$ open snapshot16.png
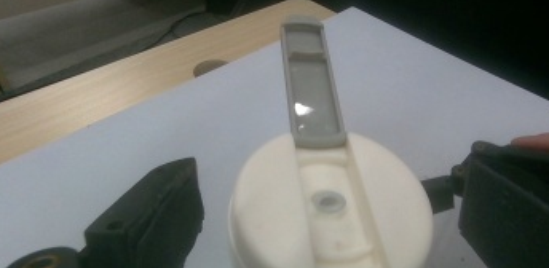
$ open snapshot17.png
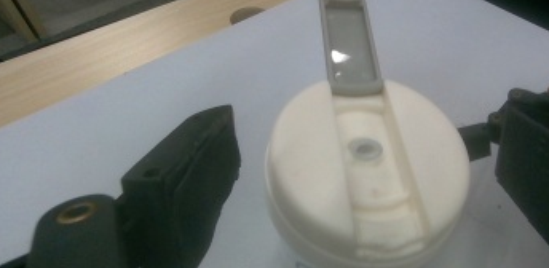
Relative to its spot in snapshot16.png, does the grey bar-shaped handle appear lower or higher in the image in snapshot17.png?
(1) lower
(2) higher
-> 2
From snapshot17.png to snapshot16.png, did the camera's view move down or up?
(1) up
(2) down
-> 1
